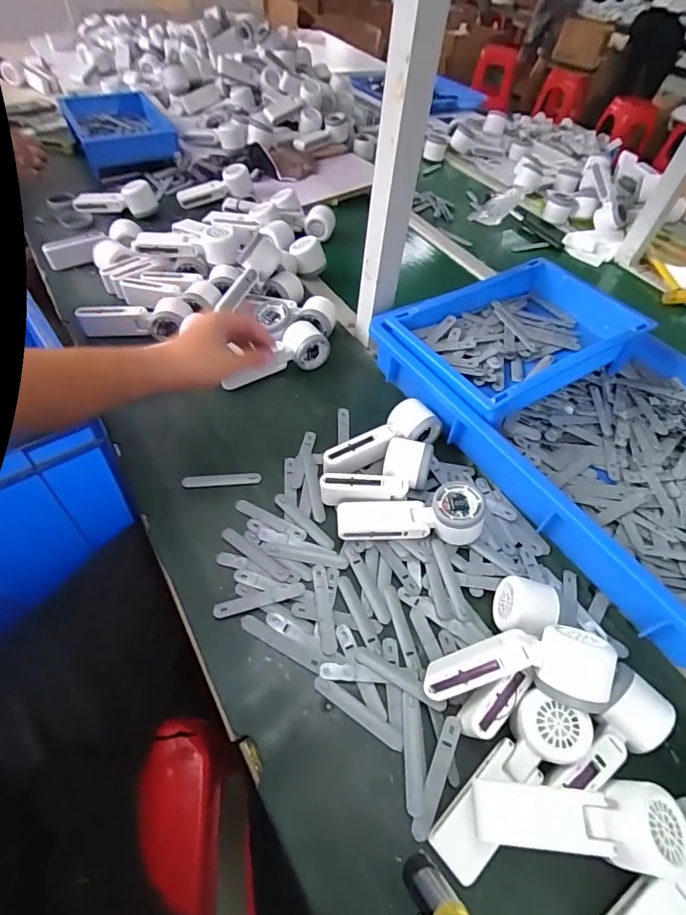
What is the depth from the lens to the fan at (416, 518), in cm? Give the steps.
Opposite edges: (336, 513), (485, 513)
Real span across the view ≈ 17.6 cm
Apparent span = 485 - 336 = 149 px
Focal length ≈ 450 px
Distance from the camera = focal length · real span / apparent span = 450 · 17.6 / 149 = 53.2 cm
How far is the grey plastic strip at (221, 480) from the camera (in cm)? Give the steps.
Opposite edges: (181, 483), (262, 478)
Real span across the view ≈ 10.3 cm
Apparent span = √((262 - 181)² + (483 - 478)²) = 81 px
Distance from the camera = focal length · real span / apparent span = 450 · 10.3 / 81 = 57.2 cm
